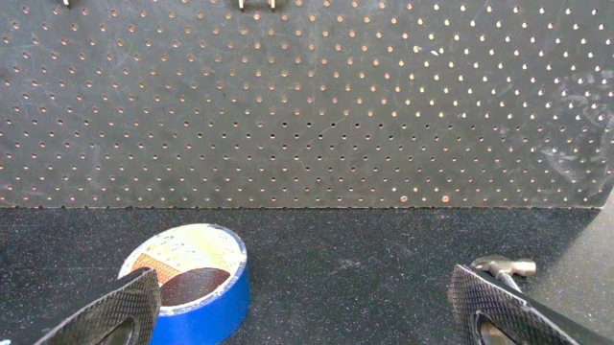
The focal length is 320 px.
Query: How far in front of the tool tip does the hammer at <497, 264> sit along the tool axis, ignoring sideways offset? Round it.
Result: About 14 centimetres along the axis.
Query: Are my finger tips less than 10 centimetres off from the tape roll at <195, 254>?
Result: No.
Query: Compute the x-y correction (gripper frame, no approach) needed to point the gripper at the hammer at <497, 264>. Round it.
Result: Aligning the claw with the hammer at <497, 264> in the gripper frame takes 17 centimetres to the right and 13 centimetres down.
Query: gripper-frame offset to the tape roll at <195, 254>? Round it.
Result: Measured from the fingertips in the end effector's frame, the tape roll at <195, 254> lies 10 centimetres to the left, 12 centimetres down and 14 centimetres forward.
